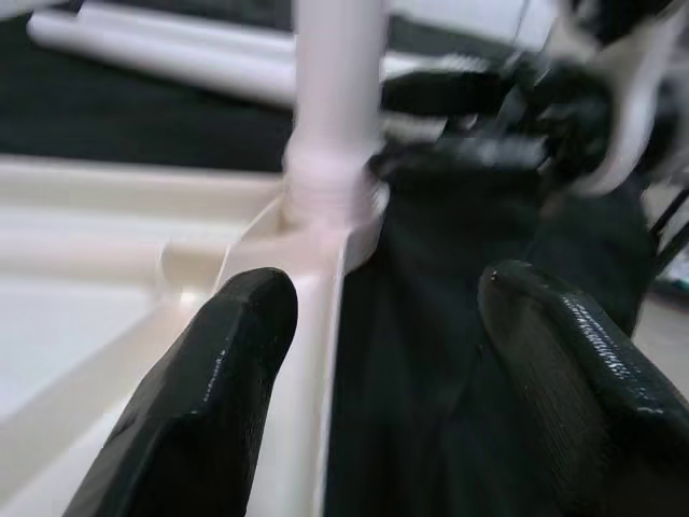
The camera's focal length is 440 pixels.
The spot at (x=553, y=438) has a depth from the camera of 2.8 inches.
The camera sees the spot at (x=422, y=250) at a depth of 9.4 inches.
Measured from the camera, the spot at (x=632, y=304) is 9.4 inches away.
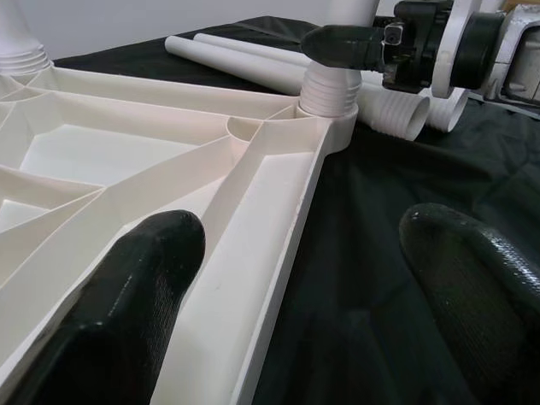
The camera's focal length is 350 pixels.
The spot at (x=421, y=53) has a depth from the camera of 8.5 inches.
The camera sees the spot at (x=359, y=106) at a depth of 12.9 inches.
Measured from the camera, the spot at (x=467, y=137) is 13.2 inches away.
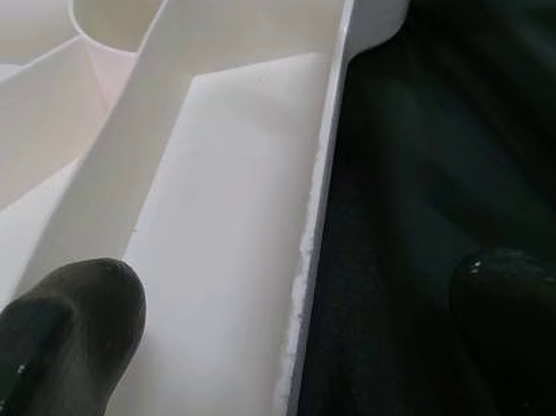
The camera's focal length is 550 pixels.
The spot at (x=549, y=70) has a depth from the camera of 7.4 inches.
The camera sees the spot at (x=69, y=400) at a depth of 2.6 inches.
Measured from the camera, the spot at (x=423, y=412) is 4.2 inches away.
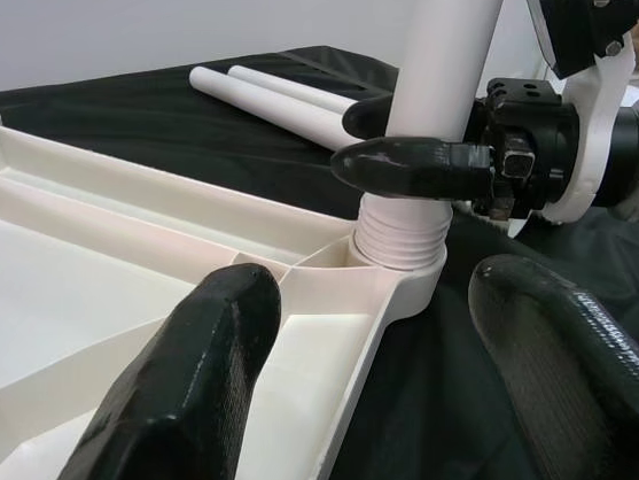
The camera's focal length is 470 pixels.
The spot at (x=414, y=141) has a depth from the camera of 7.6 inches.
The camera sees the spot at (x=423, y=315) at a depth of 10.1 inches.
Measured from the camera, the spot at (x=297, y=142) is 17.0 inches away.
